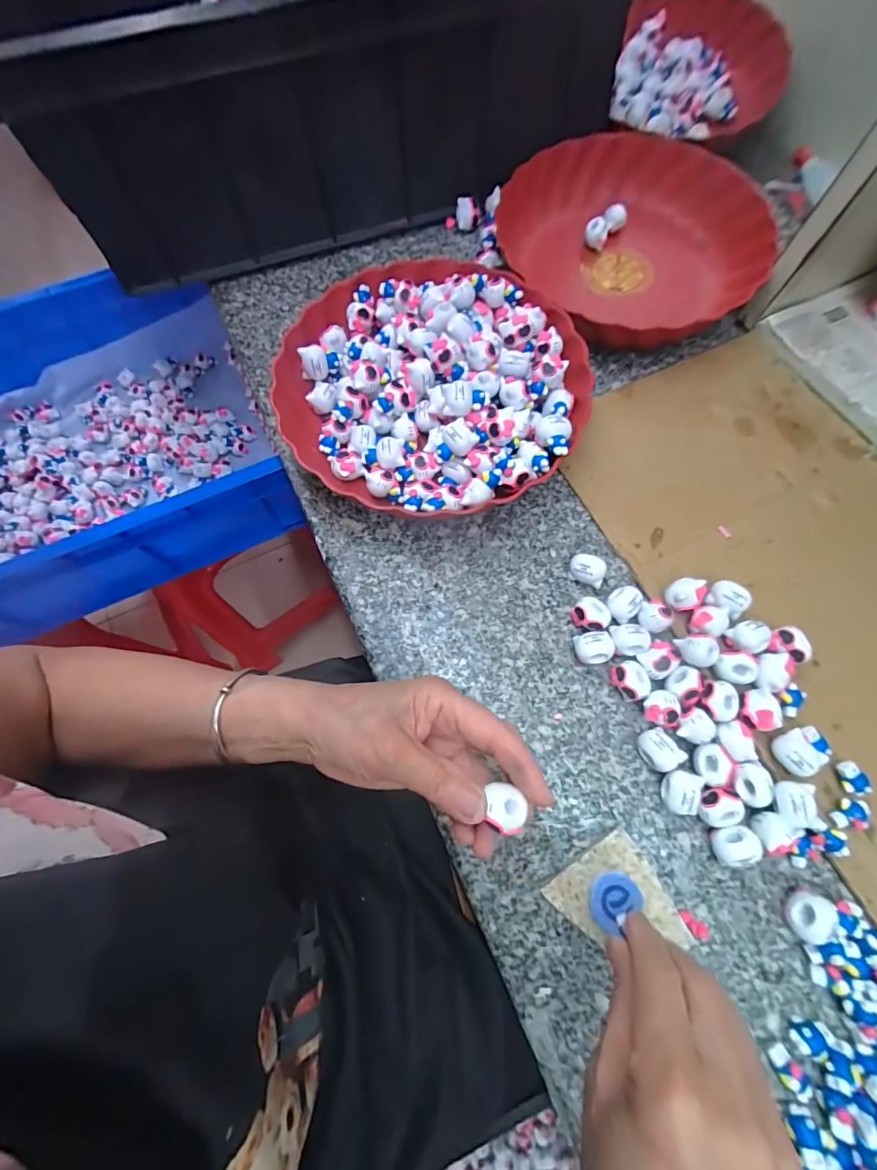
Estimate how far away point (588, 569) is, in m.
0.33
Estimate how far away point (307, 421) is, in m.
0.34
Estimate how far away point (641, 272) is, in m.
0.40
